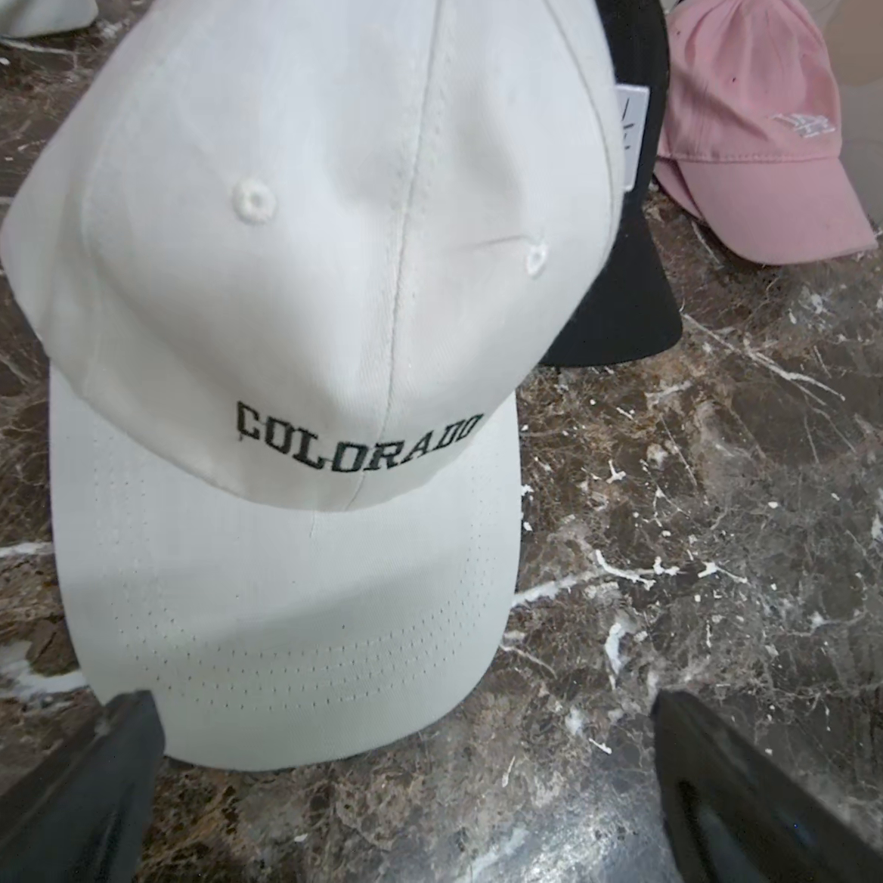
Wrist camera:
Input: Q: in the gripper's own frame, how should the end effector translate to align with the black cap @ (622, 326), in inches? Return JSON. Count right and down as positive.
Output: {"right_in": 5.0, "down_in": -0.2}
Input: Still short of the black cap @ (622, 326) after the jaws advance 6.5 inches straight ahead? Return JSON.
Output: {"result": true}
